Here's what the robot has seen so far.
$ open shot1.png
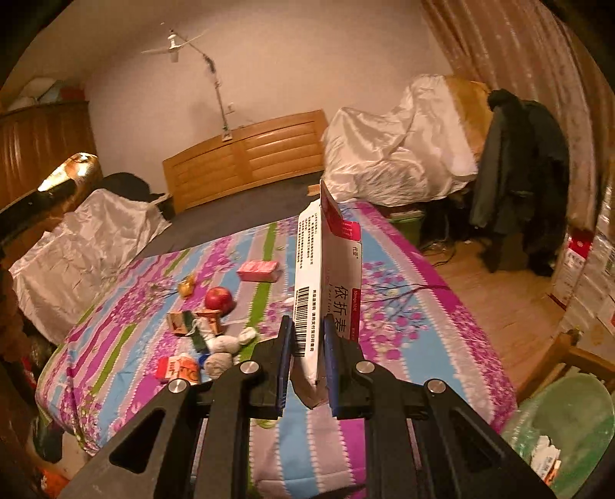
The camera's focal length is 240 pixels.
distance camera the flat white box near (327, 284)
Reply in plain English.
12.6 centimeters from the camera.
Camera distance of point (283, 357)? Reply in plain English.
8.4 centimeters from the camera.
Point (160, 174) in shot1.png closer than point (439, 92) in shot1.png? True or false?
false
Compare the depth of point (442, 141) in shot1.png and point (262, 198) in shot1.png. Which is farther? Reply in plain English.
It would be point (262, 198) in shot1.png.
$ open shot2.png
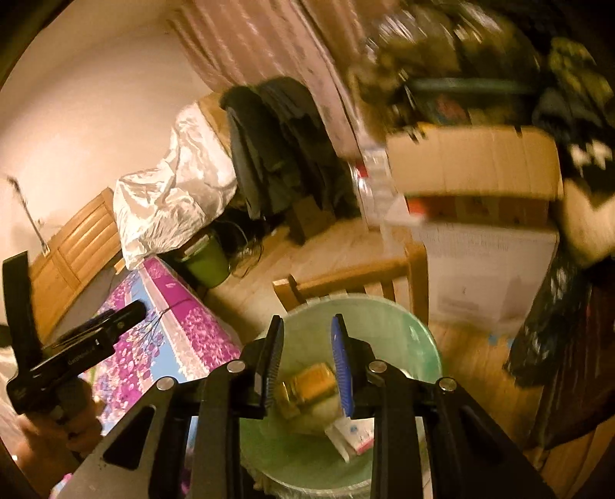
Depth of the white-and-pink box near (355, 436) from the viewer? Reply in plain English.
24.2 centimeters from the camera.
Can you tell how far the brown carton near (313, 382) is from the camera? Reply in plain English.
Around 33.0 centimeters.
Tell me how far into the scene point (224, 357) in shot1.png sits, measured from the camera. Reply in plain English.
Maybe 40.7 centimeters.
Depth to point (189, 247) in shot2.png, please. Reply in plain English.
I'd say 134.7 centimeters.
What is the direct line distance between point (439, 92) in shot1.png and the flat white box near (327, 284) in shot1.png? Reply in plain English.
They're about 182.2 centimeters apart.
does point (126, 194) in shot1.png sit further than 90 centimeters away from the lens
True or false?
true
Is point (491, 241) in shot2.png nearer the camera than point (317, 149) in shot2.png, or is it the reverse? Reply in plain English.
Point (491, 241) in shot2.png, it seems.
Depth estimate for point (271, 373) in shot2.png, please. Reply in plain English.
Roughly 8.2 centimeters from the viewpoint.
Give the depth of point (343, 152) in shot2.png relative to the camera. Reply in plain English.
Somewhere near 108.2 centimeters.
